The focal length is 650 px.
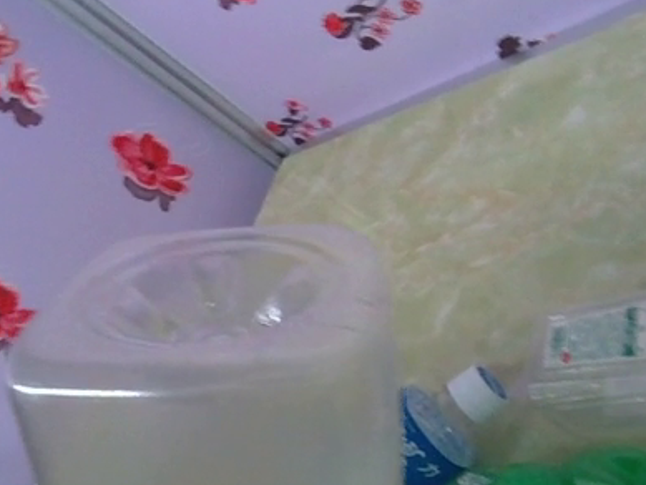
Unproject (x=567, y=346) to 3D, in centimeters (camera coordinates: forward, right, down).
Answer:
(32.1, 11.9, 5.1)

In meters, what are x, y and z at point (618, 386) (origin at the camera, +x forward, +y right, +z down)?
(0.298, 0.134, 0.066)

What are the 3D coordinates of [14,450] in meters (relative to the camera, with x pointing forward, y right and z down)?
(0.713, -0.361, 0.243)

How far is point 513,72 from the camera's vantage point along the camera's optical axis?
59.3 cm

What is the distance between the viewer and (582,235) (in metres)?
0.43

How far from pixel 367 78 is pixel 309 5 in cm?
10.9

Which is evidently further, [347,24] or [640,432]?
[347,24]

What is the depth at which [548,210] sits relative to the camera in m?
0.47

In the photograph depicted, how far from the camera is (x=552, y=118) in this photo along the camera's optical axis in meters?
0.52

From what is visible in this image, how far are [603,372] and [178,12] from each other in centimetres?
65.4

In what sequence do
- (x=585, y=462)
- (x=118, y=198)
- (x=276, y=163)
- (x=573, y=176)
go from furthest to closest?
1. (x=276, y=163)
2. (x=118, y=198)
3. (x=573, y=176)
4. (x=585, y=462)

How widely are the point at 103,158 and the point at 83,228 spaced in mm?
94

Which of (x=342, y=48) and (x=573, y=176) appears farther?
(x=342, y=48)

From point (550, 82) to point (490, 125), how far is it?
0.06 metres

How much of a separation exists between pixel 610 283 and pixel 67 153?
644 millimetres

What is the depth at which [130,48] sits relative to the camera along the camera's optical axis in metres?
0.84

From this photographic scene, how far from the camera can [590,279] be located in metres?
0.41

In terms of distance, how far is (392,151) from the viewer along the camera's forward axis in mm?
682

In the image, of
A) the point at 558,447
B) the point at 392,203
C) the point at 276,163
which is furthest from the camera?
the point at 276,163

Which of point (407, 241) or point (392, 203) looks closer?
point (407, 241)

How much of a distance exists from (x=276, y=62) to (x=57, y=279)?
0.37 m

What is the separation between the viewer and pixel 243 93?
877 mm

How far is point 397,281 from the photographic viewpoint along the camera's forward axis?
55.5 centimetres
